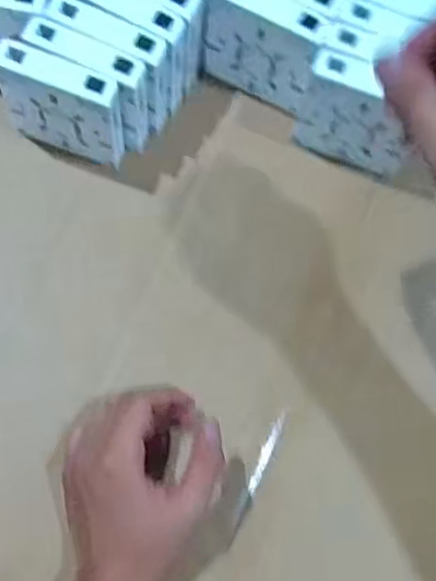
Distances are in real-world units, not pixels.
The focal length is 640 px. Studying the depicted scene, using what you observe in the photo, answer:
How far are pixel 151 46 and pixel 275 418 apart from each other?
0.274 meters

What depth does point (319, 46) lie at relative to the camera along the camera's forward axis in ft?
1.546

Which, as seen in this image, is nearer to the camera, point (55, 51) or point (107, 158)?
point (55, 51)

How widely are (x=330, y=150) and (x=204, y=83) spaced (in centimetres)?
11.5

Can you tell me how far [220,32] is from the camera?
1.677 feet

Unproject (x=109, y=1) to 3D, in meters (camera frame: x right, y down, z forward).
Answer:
(-0.075, -0.193, 0.472)

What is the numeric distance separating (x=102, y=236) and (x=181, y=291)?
77mm

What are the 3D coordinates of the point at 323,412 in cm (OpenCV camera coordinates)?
(7.9, 9.3, 47.9)

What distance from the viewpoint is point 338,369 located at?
49.3cm

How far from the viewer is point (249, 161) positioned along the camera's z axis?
53.0 cm

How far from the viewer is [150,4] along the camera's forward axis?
0.471m

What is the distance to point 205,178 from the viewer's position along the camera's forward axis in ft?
1.725

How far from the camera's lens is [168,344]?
0.502 m

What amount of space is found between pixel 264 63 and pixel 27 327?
0.271m

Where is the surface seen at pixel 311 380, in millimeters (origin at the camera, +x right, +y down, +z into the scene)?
(71, 71, 489)

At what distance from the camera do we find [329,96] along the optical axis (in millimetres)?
493

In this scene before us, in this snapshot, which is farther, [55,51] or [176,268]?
[176,268]

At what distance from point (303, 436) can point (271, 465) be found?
32 millimetres

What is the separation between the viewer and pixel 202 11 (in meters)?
0.503

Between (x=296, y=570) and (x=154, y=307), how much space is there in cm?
22.6

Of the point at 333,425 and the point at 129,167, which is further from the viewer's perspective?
the point at 129,167
